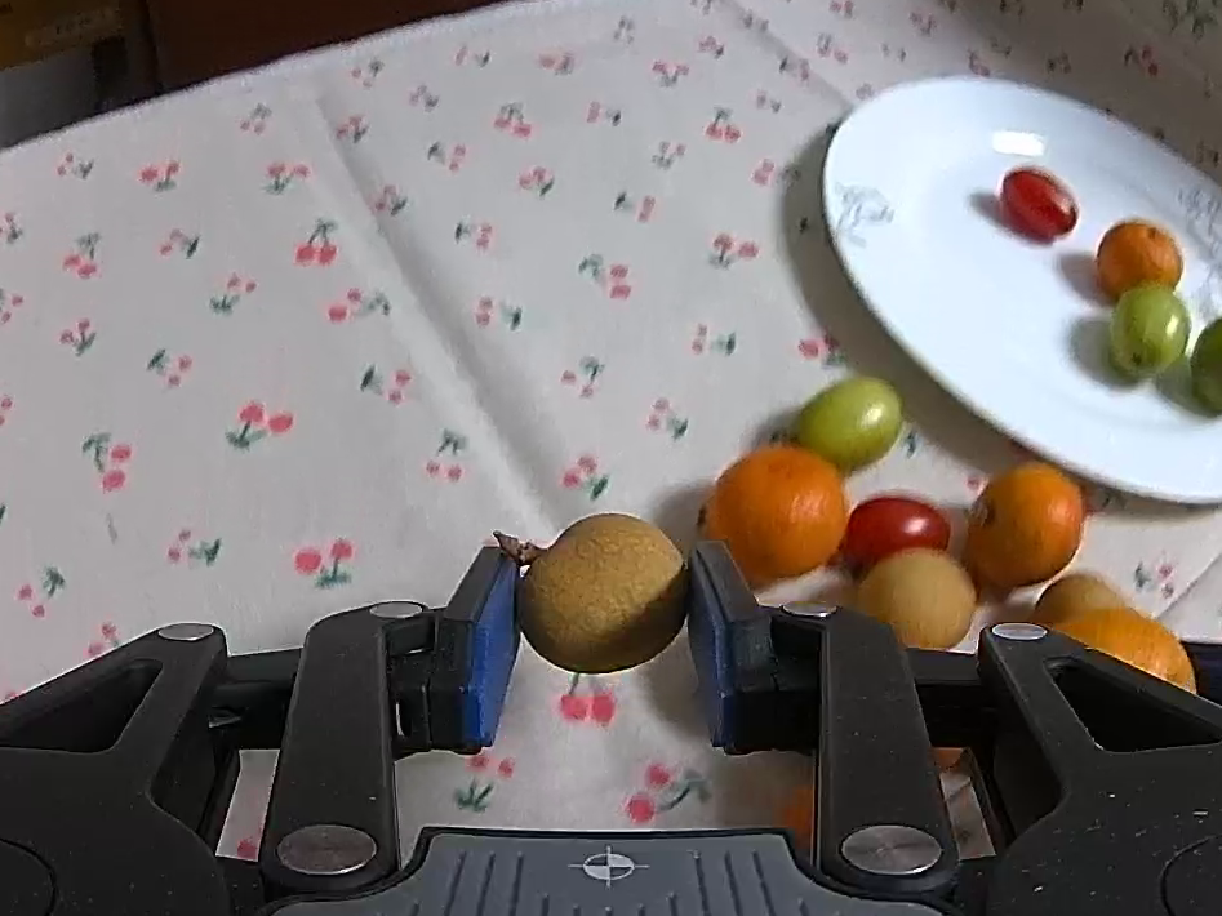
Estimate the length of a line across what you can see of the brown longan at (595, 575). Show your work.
Physical size ≈ 2.5 cm
Edges: (583, 517), (615, 673)
Size in the image = √((615 - 583)² + (673 - 517)²) = 159 px
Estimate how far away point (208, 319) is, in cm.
25.9
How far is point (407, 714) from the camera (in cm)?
10.1
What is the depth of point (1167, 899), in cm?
4.9
